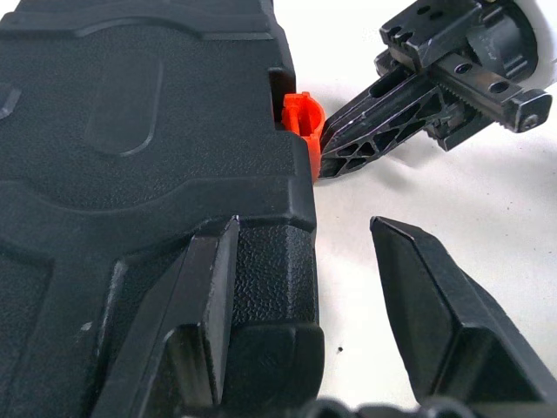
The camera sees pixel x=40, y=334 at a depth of 8.4 cm.
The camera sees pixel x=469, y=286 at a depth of 6.7 cm.
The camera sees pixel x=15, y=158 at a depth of 11.4 cm.
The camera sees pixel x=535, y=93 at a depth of 11.7 cm.
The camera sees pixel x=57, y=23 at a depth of 15.3 cm.
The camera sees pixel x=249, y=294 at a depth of 9.3 cm.
